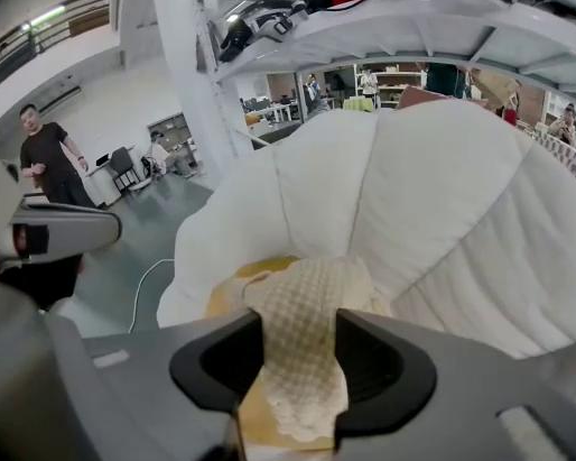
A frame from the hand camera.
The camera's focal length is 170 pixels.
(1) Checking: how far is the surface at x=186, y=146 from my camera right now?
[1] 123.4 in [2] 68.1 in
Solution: 1
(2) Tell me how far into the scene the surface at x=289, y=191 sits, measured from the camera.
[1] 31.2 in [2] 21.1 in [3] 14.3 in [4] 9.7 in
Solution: 3
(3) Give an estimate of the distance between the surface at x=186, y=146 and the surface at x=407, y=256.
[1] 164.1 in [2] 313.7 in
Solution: 1
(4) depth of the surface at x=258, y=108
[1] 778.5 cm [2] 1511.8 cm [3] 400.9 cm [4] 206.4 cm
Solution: 3
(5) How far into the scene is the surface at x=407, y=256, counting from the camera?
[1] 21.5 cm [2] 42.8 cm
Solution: 1
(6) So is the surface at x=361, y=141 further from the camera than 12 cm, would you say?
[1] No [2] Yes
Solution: 2
